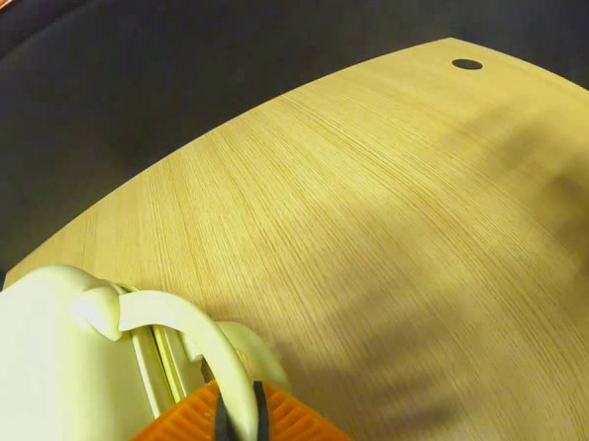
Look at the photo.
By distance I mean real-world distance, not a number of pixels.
<question>How far does the point at column 197, row 289 sit from the point at column 157, row 124?</question>
<answer>29.7cm</answer>
<question>How far into the scene is the point at column 260, row 115, counting from the camera?</question>
<answer>52.1cm</answer>
<question>How far off is the point at column 476, row 420 from whoever took this picture?</question>
<answer>15.9cm</answer>
<question>Tell me how far it is between the point at column 198, row 218 and the point at column 260, row 115.</question>
<answer>25.0cm</answer>
